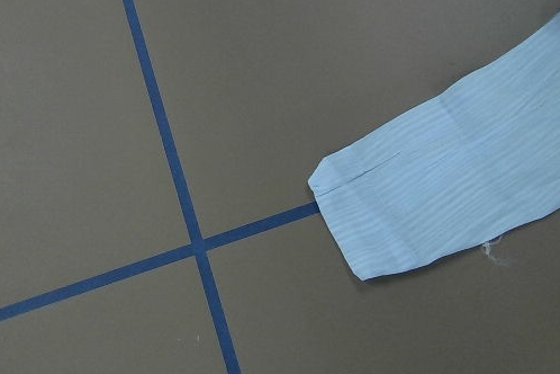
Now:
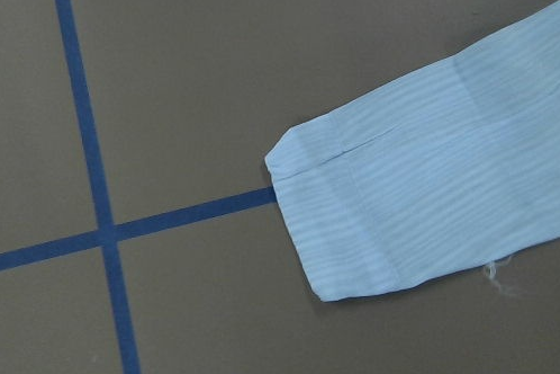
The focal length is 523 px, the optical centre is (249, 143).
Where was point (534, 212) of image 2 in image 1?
[514, 202]
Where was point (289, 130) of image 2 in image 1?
[323, 159]
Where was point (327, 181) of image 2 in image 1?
[356, 194]
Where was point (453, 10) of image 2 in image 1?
[435, 62]
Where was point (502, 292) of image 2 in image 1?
[497, 264]
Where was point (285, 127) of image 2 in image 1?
[320, 157]
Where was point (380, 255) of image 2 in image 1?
[401, 244]
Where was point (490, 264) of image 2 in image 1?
[486, 243]
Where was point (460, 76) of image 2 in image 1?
[446, 109]
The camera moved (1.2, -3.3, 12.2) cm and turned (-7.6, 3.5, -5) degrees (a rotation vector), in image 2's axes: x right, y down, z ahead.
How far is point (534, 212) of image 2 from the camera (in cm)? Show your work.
Match in image 1: (514, 202)
Lens distortion: small
With the camera's turn undone = (514, 202) rotated by (7.6, -3.5, 5) degrees = (470, 152)
Disparity in x = 470 - 534 = -64 px
Pixels from centre = 470 - 249 = 221 px
Depth = (focal length * move right - pixels from centre * move ahead) / disparity = (523 * 1.2 - 221 * 12.2) / (-64) = (627.6 - 2696.2) / (-64) = -2068.6 / (-64) = 32.3 cm
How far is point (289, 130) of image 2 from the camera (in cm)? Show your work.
Match in image 1: (323, 159)
Lens distortion: small
With the camera's turn undone = (323, 159) rotated by (7.6, -3.5, 5) degrees = (292, 95)
Disparity in y = 95 - 130 = -35 px
Pixels from centre = 95 - 143 = -48 px
Depth = (focal length * move down - pixels from centre * move ahead) / disparity = (523 * (-3.3) - (-48) * 12.2) / (-35) = (-1725.9 - (-585.6)) / (-35) = -1140.3 / (-35) = 32.6 cm
